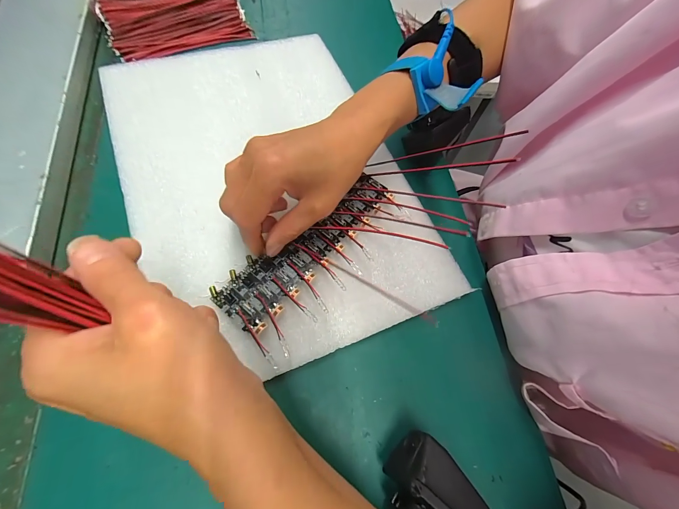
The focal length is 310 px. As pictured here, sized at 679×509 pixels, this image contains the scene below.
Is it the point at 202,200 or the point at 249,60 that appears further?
the point at 249,60

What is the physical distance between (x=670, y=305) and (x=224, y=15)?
1.451 ft

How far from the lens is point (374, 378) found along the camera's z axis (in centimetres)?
21.0

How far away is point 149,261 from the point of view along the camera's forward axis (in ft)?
0.711

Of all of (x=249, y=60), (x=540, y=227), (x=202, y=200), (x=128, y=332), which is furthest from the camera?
(x=249, y=60)

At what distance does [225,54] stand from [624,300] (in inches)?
14.80

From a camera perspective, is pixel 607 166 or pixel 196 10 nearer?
pixel 607 166

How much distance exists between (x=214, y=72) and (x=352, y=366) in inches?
11.69

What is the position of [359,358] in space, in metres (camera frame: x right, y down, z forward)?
(0.014, 0.072, 0.214)

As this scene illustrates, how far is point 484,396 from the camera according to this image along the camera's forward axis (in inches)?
8.44

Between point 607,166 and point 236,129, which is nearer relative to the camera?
point 607,166

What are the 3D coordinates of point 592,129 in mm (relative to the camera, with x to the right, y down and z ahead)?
(147, -73, 180)

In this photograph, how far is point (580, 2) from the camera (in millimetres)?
187

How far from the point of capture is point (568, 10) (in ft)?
0.630

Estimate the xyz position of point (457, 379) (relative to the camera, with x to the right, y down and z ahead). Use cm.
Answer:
(8.3, 8.8, 21.8)

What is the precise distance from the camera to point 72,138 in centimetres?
25.1

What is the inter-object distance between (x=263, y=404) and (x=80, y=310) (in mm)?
79

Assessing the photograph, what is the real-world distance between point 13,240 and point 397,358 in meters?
0.269

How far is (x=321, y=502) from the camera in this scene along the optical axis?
111 mm

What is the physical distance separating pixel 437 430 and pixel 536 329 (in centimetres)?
9.0

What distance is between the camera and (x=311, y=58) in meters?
0.320

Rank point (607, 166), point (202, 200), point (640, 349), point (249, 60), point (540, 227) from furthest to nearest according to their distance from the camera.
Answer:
point (249, 60) > point (202, 200) > point (540, 227) > point (607, 166) > point (640, 349)

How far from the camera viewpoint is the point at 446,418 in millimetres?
205
